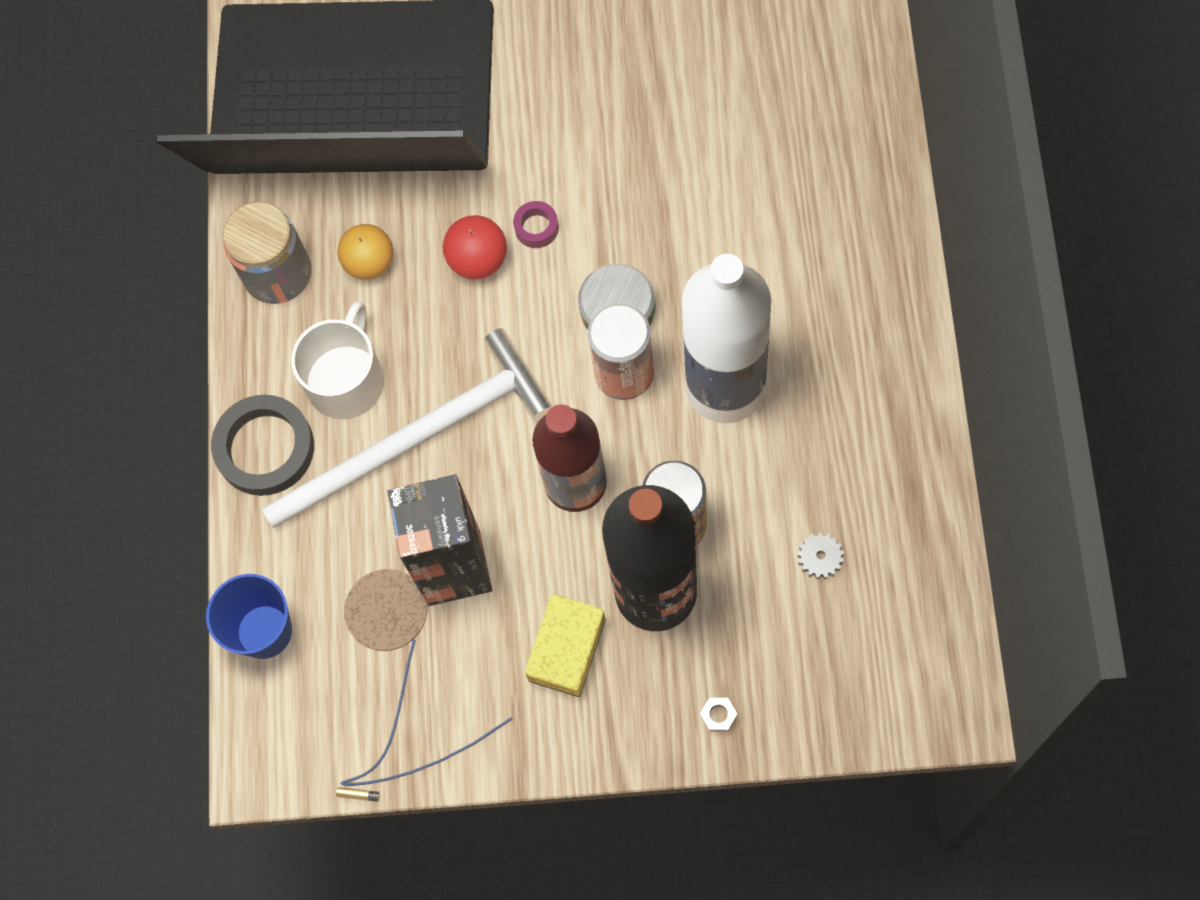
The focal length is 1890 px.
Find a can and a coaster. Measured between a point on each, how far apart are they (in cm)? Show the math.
Can: pixel (621, 351), depth: about 196.7 cm
Coaster: pixel (385, 610), depth: about 201.3 cm
Difference in the image plane: about 37.2 cm
Depth difference = 201.3 - 196.7 = 4.6 cm
Total distance = sqrt(difference in the image plane^2 + depth difference^2) = sqrt(37.2^2 + 4.6^2) = 37.5 cm
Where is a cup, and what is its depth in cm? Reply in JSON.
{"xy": [250, 616], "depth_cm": 202.0}
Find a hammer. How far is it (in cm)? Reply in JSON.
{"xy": [422, 429], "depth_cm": 205.6}
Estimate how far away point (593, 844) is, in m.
2.591
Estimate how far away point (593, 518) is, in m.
2.037
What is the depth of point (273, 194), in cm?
218.8
